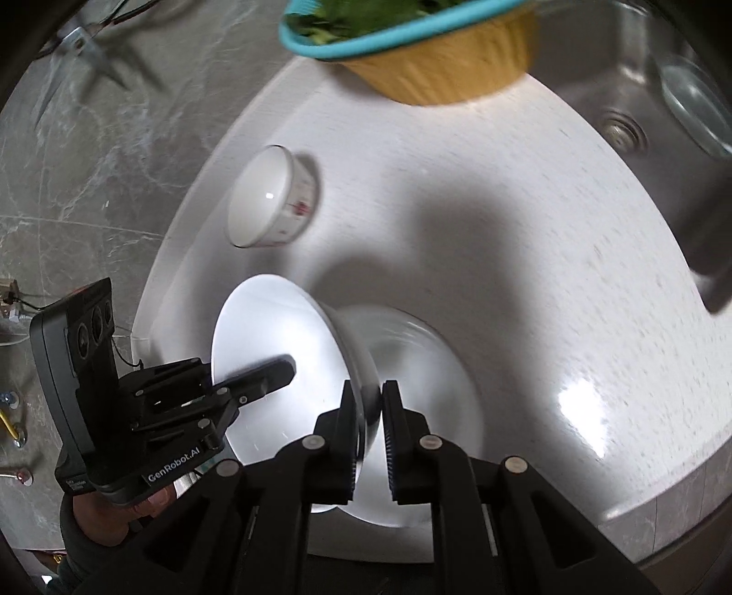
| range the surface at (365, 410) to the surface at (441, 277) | 14cm |
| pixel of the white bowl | (270, 330) |
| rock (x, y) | Rock not found |
